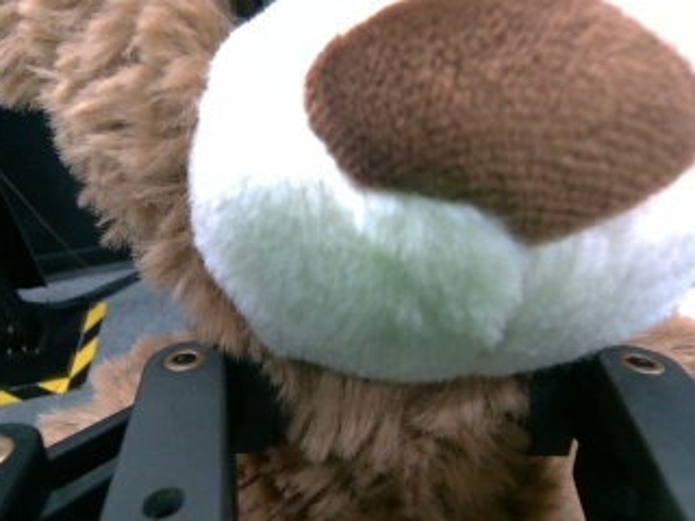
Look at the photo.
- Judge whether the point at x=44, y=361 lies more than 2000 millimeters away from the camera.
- nope
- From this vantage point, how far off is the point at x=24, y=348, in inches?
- Roughly 53.5 inches.
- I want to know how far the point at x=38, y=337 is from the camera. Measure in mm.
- 1400 millimeters or so.
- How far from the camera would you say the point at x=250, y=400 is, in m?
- The depth is 0.075 meters.
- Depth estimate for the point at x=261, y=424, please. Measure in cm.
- Looks like 7.6 centimeters.
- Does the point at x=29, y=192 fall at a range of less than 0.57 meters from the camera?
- nope
